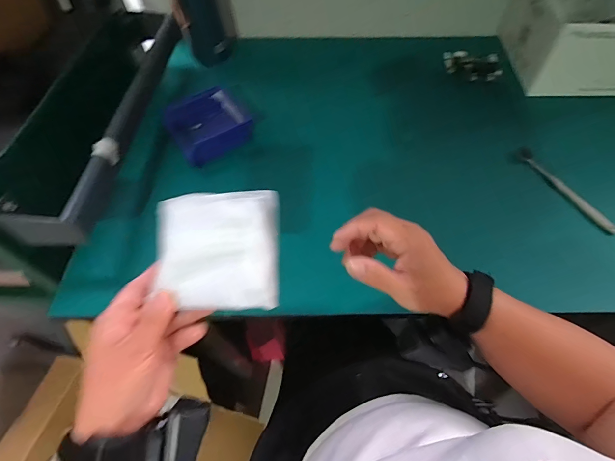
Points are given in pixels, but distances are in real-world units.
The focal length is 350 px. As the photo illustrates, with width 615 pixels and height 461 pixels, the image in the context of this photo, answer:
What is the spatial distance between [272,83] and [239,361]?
0.755m

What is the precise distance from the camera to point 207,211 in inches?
11.42

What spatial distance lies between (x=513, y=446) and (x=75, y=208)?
46.1 cm

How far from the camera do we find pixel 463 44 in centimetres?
63.4

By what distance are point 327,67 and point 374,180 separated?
0.241m

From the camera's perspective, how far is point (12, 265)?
43.4 centimetres

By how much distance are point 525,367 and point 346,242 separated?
0.188 m

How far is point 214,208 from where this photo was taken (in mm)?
290

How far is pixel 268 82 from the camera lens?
74.2 centimetres

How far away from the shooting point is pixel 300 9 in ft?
2.246

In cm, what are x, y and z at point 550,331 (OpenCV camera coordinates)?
(21.0, 8.7, 28.6)

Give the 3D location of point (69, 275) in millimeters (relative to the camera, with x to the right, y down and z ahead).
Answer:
(-295, 57, 445)

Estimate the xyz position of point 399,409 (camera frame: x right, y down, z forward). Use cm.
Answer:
(9.0, 17.3, 32.8)

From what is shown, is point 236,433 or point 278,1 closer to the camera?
point 236,433

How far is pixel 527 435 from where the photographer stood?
0.234 metres

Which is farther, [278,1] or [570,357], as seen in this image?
[278,1]

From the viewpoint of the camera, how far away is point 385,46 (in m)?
0.625

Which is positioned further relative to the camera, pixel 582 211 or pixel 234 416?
pixel 234 416

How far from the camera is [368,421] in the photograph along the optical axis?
323 mm

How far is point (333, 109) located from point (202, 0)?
11.51 inches

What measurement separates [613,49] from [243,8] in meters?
0.664

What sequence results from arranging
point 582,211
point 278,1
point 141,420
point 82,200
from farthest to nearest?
point 278,1 → point 582,211 → point 82,200 → point 141,420

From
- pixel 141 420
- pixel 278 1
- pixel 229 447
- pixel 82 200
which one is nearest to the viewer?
pixel 141 420
